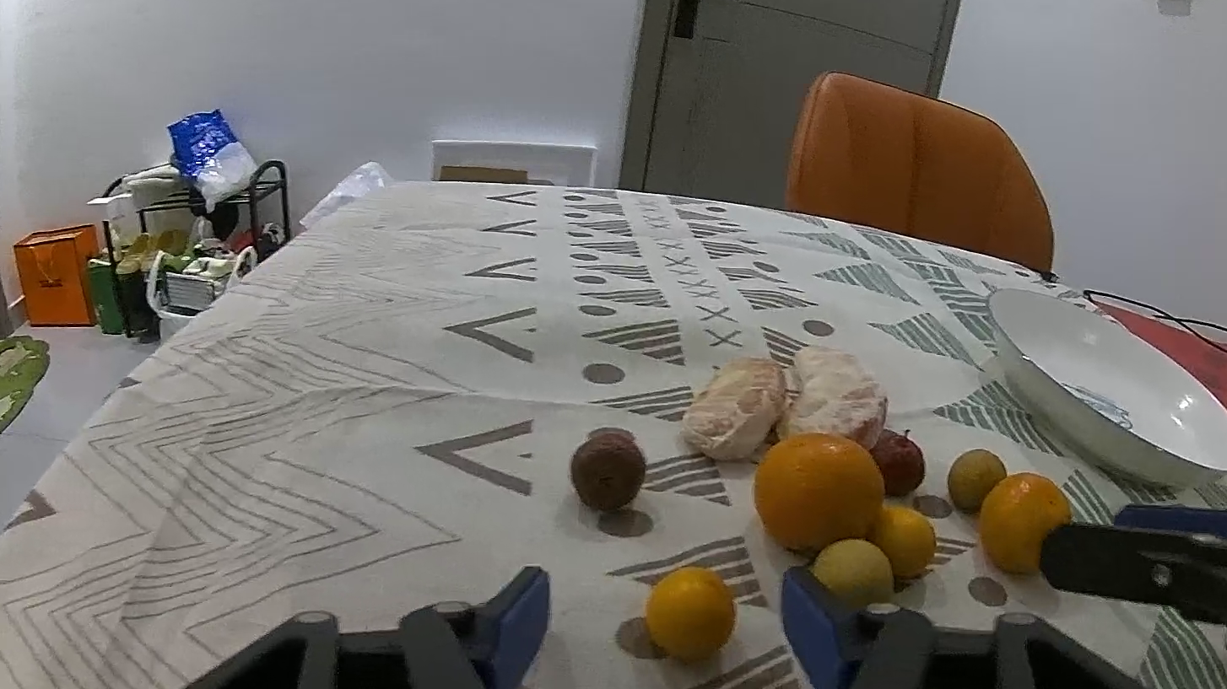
> Suppose a depth-based mist overlay is applied to the picture. Which of the small red fruit at (899, 460) or the small orange at (690, 612) would be hidden less by the mist?
The small orange
> Scanning the image column by column from right to left, which do you reach first, the medium orange at (1018, 522) or the small orange at (690, 612)?
The medium orange
> Does the small red fruit at (899, 460) fail to be nearer the lens than the small orange at (690, 612)?
Yes
> Sweeping your eyes across from the right edge, would the medium orange at (1018, 522) be seen before or after the midpoint?
Before
> Imagine showing someone this image flipped left-to-right; which object would they see farther left, the small orange at (690, 612) or the small red fruit at (899, 460)?
The small red fruit
